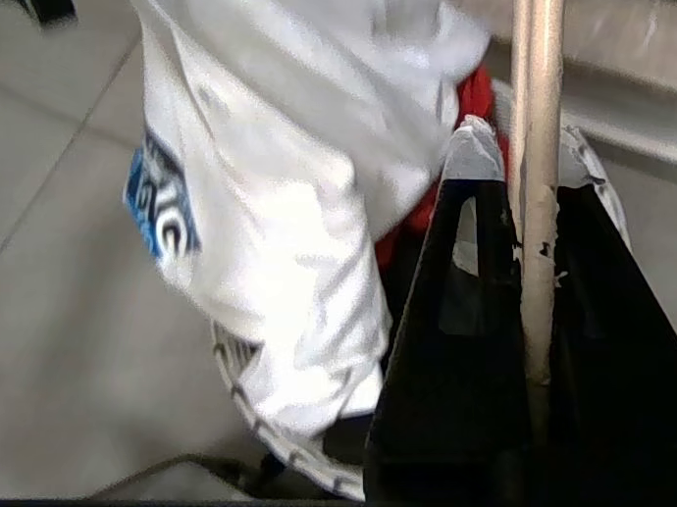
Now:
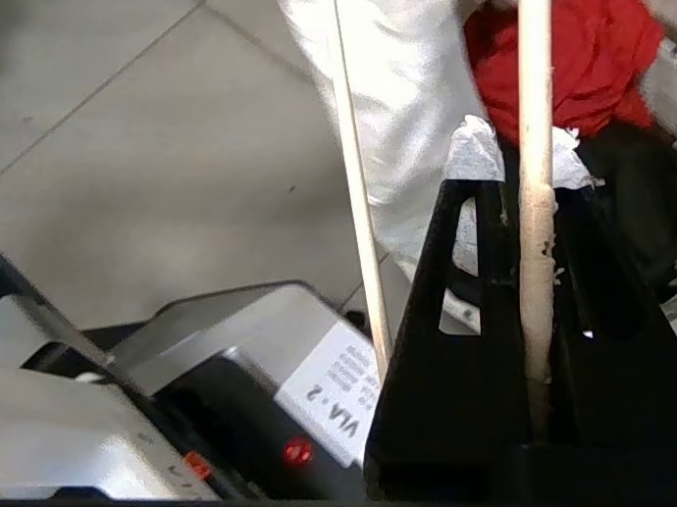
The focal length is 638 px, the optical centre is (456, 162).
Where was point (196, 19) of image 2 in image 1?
[81, 144]
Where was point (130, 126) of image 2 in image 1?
[41, 279]
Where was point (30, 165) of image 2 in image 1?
out of view
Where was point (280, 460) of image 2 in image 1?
out of view
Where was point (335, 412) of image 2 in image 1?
out of view
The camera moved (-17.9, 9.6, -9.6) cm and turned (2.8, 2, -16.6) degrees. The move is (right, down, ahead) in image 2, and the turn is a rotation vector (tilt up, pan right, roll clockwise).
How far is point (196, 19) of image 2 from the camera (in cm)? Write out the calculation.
Match in image 1: (81, 144)
Lens distortion: small
With the camera's turn undone = (81, 144) rotated by (-2.8, -2, 16.6) degrees = (69, 63)
Shift in x = 69 − 196 = -127 px
Pixels from centre = 69 − 456 = -387 px
Depth = (focal length × move right − pixels from centre × move ahead) / shift = (638 × (-17.9) − (-387) × (-9.6)) / (-127) = (-11420.2 − 3715.2) / (-127) = -15135.4 / (-127) = 119.2 cm
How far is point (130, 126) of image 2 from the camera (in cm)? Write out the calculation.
Match in image 1: (41, 279)
Lens distortion: small
With the camera's turn undone = (41, 279) rotated by (-2.8, -2, 16.6) degrees = (-15, 183)
Shift in x = -15 − 130 = -145 px
Pixels from centre = -15 − 456 = -471 px
Depth = (focal length × move right − pixels from centre × move ahead) / shift = (638 × (-17.9) − (-471) × (-9.6)) / (-145) = (-11420.2 − 4521.6) / (-145) = -15941.8 / (-145) = 109.9 cm
